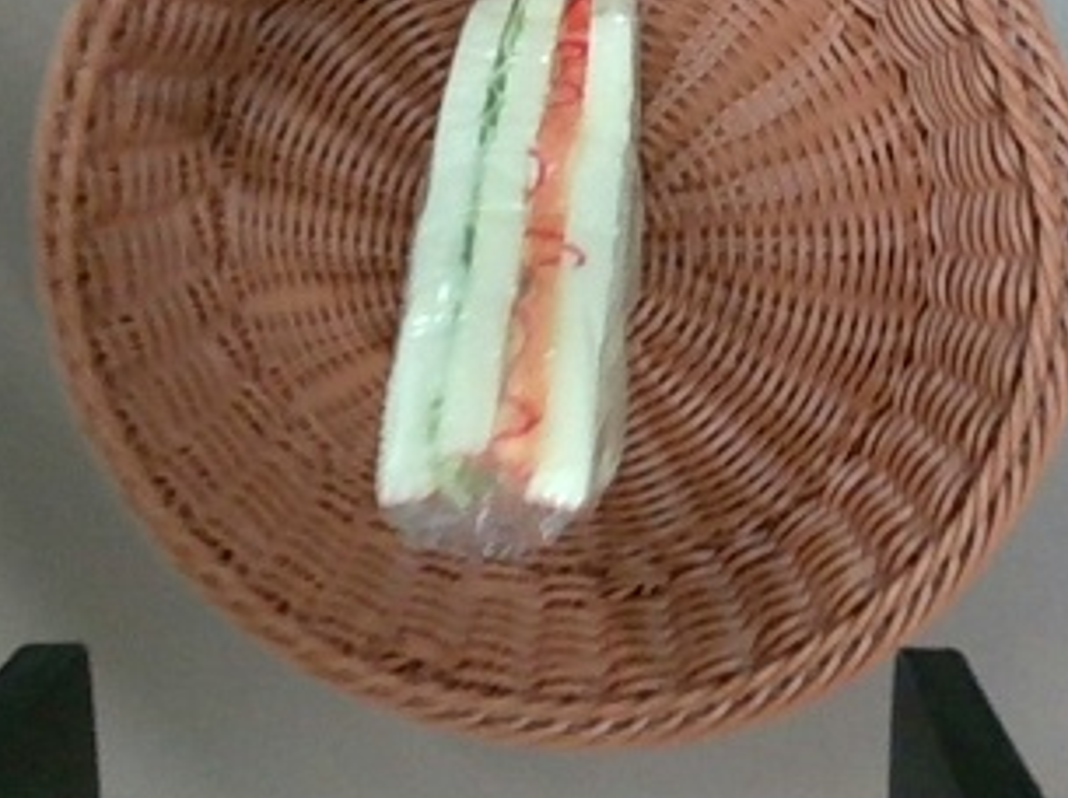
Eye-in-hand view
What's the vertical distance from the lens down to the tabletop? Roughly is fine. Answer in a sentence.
The camera is 16 inches above the tabletop.
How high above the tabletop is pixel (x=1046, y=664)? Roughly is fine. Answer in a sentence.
Relative to the tabletop, the height of pixel (x=1046, y=664) is 0 inches.
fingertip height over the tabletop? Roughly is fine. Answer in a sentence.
The tool tip's height over the tabletop is 10 inches.
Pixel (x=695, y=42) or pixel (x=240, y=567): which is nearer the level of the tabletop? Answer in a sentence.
The one that's lower is pixel (x=695, y=42).
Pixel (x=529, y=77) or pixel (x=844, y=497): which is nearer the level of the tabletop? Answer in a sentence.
The one that's lower is pixel (x=844, y=497).
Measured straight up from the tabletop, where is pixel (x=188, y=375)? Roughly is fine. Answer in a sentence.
Pixel (x=188, y=375) is 1 inch above the tabletop.
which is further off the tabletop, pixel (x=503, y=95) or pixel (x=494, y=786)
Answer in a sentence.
The one that's higher is pixel (x=503, y=95).
